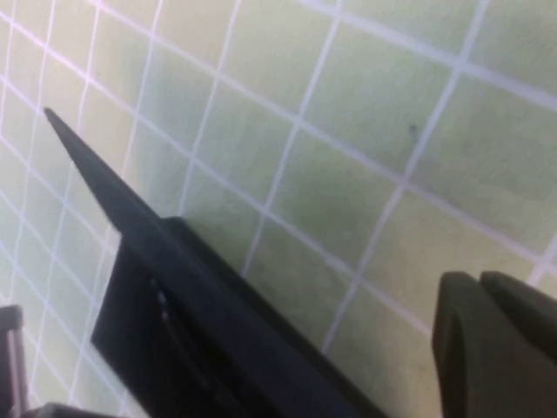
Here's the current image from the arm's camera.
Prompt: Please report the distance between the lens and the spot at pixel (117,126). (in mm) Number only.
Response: 311

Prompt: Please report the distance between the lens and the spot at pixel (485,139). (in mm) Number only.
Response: 171

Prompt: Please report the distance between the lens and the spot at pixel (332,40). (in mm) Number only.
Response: 205

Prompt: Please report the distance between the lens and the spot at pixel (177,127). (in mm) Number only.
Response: 275

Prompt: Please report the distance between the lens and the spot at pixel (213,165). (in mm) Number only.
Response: 259

